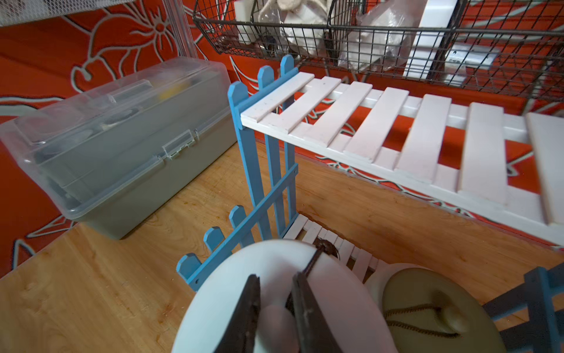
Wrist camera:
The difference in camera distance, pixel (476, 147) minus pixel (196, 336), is 0.034 m.
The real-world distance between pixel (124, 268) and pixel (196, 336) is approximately 0.400 m.
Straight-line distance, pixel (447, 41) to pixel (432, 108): 0.083 m.
